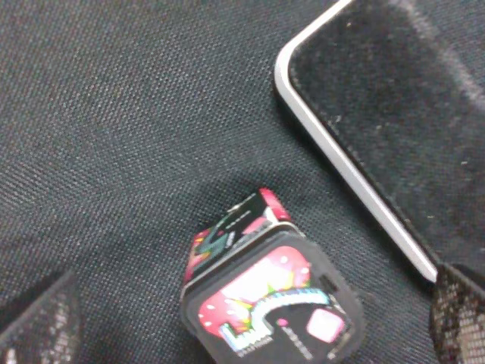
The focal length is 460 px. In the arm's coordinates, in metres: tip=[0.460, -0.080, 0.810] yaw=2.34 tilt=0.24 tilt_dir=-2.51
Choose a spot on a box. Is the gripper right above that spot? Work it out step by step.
Box: pixel (269, 299)
Going straight down, the gripper lands at: (256, 293)
Offset right in the picture ~ 0.003 m
Offset up in the picture ~ -0.001 m
Picture right, in the arm's axes = (cos(yaw), sin(yaw)) = (cos(2.34), sin(2.34)) = (-0.696, 0.718)
Picture up, in the arm's axes = (-sin(yaw), cos(yaw)) = (-0.718, -0.696)
Move = offset right * picture right + offset up * picture up = 0.003 * (-0.696, 0.718) + (-0.001) * (-0.718, -0.696) = (-0.001, 0.003) m
Target = tip + move = (0.460, -0.080) + (-0.001, 0.003) = (0.459, -0.077) m
Distance to move = sqrt((-0.001)**2 + 0.003**2) = 0.003 m
Lined up (within 0.02 m)? 0.003 < 0.02, so yes
